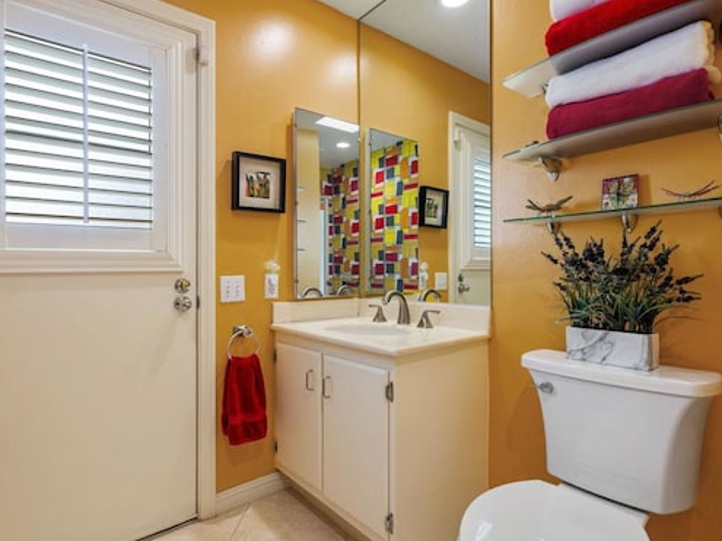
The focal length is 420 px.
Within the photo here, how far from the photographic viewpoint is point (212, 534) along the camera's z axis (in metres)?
1.67

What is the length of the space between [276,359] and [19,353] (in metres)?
1.02

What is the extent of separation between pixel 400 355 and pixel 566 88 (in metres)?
1.01

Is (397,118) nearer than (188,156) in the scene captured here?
No

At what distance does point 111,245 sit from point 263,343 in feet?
2.63

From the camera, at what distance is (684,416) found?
1.16 m

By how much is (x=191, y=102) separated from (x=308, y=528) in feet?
6.20

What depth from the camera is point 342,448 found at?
1.62 metres

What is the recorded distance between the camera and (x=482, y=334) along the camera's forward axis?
175 centimetres

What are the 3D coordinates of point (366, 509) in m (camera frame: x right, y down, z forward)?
(0.02, 0.87, 1.51)

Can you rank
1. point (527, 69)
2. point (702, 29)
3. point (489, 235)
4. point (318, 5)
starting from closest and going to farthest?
point (702, 29) < point (527, 69) < point (489, 235) < point (318, 5)

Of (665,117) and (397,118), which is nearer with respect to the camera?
(665,117)

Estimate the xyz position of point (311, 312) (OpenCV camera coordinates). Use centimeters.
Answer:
(-26, 22, 214)

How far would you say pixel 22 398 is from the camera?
4.38 ft

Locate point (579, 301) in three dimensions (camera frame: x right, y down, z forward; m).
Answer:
(0.70, 0.10, 1.42)

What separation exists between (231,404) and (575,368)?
4.31 ft

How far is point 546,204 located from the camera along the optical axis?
1624 millimetres

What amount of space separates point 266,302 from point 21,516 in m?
1.20

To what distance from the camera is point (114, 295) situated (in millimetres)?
1527

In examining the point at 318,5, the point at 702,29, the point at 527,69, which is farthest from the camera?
the point at 318,5

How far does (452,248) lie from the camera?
1972 millimetres

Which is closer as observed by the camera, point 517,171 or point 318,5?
point 517,171

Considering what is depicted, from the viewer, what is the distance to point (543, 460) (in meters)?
1.62
